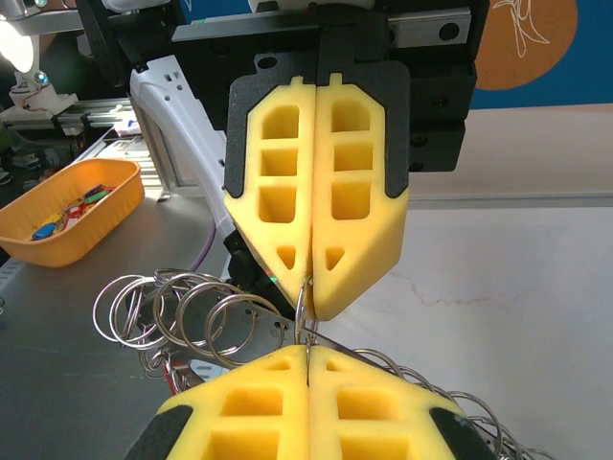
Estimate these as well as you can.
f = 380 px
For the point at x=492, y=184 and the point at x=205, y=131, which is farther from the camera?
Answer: the point at x=492, y=184
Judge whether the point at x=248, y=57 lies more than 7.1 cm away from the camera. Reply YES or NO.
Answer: YES
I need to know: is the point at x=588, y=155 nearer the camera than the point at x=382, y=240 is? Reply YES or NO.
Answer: NO
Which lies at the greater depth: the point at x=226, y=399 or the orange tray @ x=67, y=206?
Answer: the orange tray @ x=67, y=206
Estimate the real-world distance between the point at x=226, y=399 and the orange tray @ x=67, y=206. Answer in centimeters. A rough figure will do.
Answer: 77 cm
